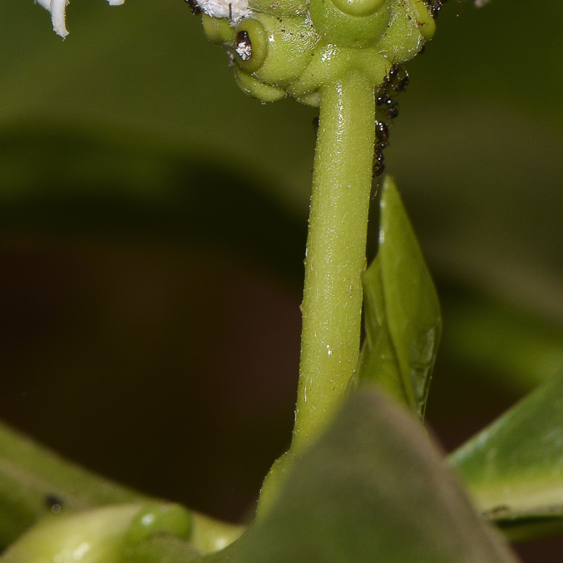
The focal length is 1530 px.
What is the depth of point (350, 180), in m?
0.096
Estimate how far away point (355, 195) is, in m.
0.095
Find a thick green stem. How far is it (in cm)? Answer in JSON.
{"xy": [335, 249], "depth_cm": 9.5}
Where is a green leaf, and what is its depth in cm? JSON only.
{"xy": [400, 309], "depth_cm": 9.7}
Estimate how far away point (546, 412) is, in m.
0.109
